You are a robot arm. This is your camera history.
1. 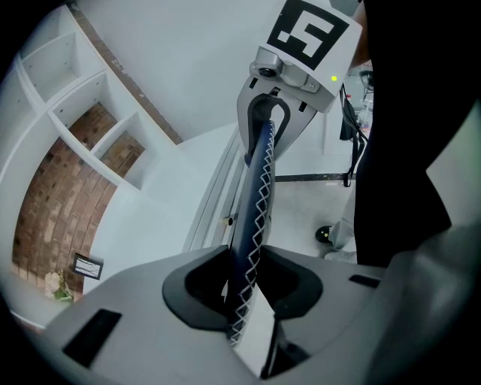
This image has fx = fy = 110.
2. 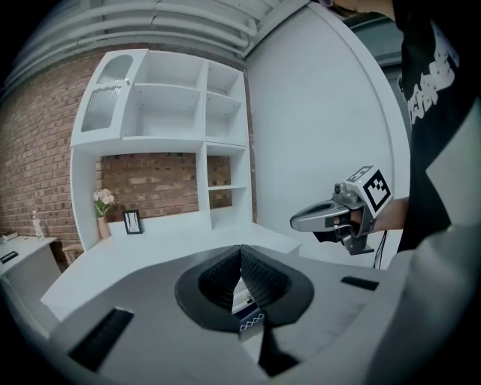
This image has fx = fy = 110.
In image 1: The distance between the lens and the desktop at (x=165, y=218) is 234 millimeters.
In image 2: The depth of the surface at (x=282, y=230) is 903 millimeters.
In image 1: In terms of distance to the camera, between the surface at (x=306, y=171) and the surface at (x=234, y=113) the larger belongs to the surface at (x=306, y=171).
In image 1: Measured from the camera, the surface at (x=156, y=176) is 396 millimeters away.
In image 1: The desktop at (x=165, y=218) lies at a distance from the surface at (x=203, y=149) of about 229 millimeters.
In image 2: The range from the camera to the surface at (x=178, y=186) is 781 millimeters.
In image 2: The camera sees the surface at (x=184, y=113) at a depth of 688 millimeters.
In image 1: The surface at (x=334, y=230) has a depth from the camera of 567 millimeters.
